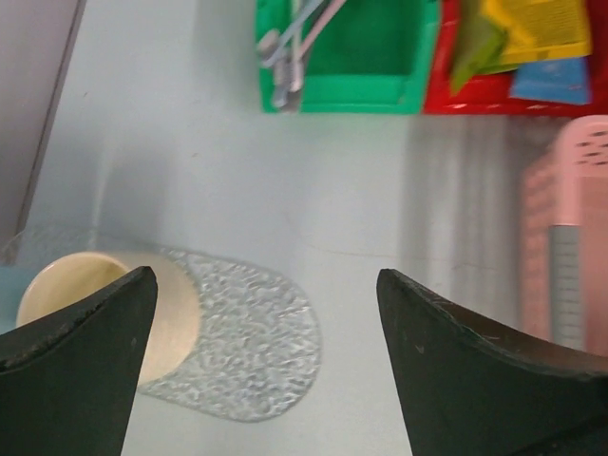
How far is the pink basket near 595,192 beyond where the jaws currently end, along the gripper axis? Tell me briefly.
Estimated 13.3 cm.
Distance, please: fingertips to the white mug near 84,271. Tell me briefly.
19.8 cm from the fingertips.
Do we move right or left to line up with the pink basket near 595,192? Tell me briefly.
The pink basket near 595,192? right.
